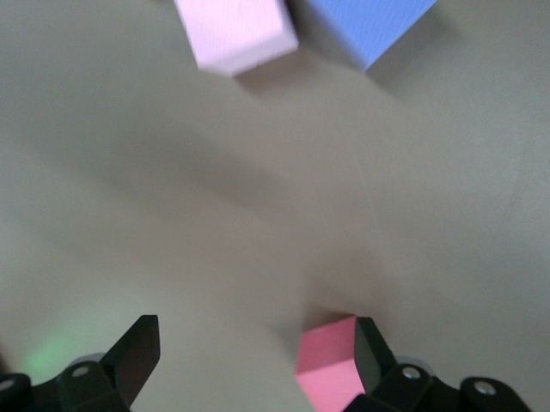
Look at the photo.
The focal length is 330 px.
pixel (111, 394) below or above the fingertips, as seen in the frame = below
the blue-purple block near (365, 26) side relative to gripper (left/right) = right
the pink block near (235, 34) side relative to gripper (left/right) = left
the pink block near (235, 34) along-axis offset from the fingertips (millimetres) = 57
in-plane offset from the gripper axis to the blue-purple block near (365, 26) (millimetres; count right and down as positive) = [61, -166]
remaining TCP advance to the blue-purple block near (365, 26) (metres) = 0.04
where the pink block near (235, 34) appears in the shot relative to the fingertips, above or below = above
